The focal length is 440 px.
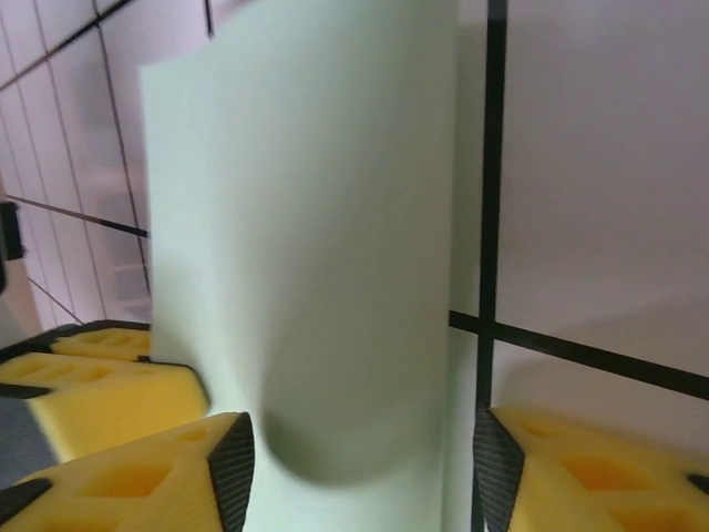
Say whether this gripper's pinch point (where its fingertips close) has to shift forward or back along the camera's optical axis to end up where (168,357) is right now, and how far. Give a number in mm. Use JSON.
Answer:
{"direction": "forward", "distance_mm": 46}

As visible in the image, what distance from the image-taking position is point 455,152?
9.0cm

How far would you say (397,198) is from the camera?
0.311 ft

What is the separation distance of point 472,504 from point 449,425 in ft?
0.071

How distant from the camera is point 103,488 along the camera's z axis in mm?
66

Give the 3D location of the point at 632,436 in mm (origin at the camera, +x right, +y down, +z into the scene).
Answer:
(51, 30, 79)

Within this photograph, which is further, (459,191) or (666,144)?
(459,191)

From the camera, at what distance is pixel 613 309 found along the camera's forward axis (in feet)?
0.250

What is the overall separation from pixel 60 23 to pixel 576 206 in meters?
0.285

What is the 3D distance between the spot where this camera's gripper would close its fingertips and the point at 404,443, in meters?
0.017

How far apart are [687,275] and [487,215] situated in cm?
3.5

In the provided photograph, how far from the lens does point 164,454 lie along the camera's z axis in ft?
0.233

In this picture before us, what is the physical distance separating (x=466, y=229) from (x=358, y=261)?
25 mm

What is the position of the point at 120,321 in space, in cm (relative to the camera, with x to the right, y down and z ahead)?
(-9.3, 2.0, 17.4)

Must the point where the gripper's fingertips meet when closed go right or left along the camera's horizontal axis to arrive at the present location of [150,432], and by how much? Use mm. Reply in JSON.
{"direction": "left", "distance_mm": 58}

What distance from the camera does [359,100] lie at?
0.096 meters

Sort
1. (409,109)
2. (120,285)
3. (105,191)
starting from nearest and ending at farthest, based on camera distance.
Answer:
(409,109)
(105,191)
(120,285)

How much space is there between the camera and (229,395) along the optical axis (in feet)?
0.419

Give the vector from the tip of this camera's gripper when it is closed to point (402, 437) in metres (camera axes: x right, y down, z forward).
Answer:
(0.010, 0.005, 0.011)

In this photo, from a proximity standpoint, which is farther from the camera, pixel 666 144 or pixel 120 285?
pixel 120 285

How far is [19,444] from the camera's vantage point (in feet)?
0.375

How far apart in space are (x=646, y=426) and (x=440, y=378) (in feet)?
0.132

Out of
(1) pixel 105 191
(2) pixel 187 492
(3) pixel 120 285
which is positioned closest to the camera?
(2) pixel 187 492

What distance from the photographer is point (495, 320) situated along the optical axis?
9.4cm

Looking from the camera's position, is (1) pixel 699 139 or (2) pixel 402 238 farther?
(2) pixel 402 238

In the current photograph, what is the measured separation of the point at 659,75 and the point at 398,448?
0.294ft

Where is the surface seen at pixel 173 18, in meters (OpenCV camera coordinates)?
(-0.064, -0.090, 0.155)
